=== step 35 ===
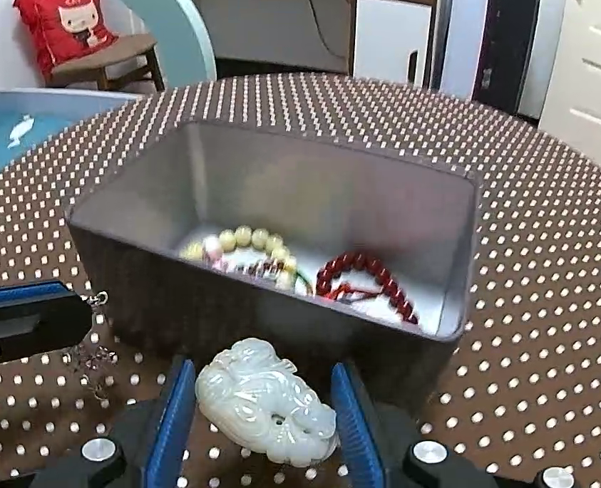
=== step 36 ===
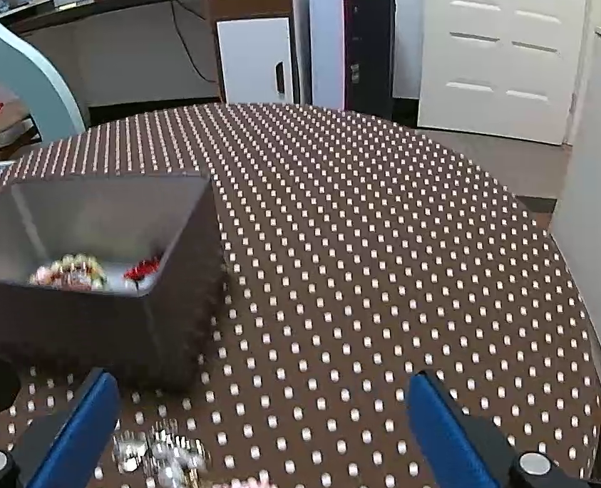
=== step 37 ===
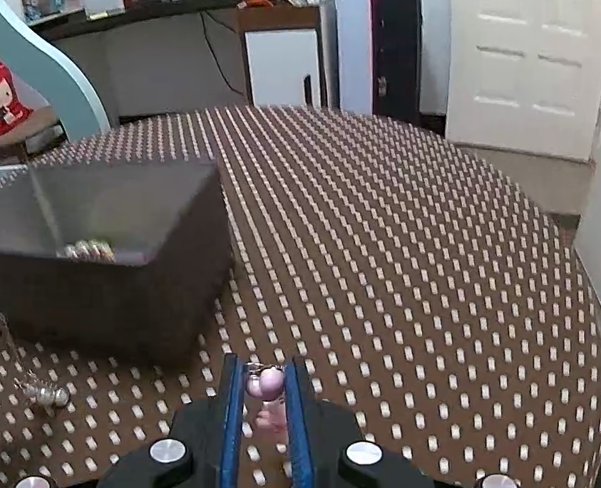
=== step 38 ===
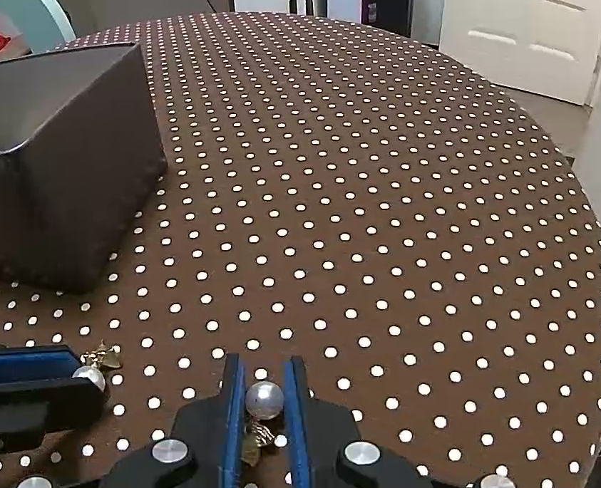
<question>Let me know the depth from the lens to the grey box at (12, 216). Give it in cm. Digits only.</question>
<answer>13.3</answer>
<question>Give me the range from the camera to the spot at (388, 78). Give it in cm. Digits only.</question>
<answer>29.7</answer>
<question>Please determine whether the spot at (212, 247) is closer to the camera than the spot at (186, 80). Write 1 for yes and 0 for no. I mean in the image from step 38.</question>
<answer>1</answer>
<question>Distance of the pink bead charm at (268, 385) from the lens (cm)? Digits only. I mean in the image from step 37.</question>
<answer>12.7</answer>
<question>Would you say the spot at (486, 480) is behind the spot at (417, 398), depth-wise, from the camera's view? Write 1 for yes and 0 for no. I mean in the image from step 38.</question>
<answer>0</answer>
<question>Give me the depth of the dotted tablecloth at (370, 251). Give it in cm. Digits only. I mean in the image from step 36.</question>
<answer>28.1</answer>
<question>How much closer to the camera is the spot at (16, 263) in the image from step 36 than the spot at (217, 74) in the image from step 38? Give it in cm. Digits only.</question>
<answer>5.8</answer>
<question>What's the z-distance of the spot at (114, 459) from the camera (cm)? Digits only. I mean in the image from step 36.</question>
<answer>16.7</answer>
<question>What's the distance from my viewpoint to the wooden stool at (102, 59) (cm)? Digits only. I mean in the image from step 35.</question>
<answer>150.5</answer>
